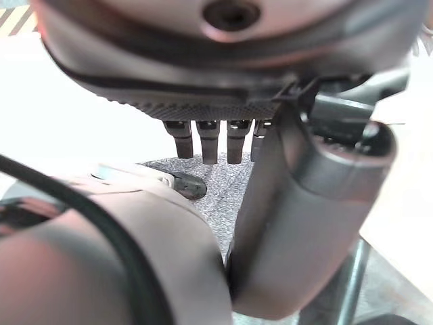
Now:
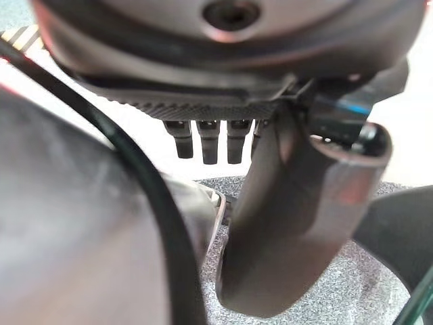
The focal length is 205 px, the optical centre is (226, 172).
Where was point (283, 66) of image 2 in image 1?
on the gripper
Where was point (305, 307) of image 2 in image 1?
hidden
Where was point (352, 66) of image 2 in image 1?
on the gripper
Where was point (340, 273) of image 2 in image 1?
hidden
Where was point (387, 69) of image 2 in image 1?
on the gripper
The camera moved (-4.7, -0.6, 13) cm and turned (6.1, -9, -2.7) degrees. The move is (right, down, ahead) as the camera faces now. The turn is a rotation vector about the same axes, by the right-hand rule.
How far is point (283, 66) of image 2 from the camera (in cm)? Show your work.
In image 1: it moves with the camera, so can't triangulate
Depth by eye ≈ 5.3 cm
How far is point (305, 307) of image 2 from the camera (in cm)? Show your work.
In image 1: hidden, so can't triangulate
Depth by eye ≈ 51.9 cm
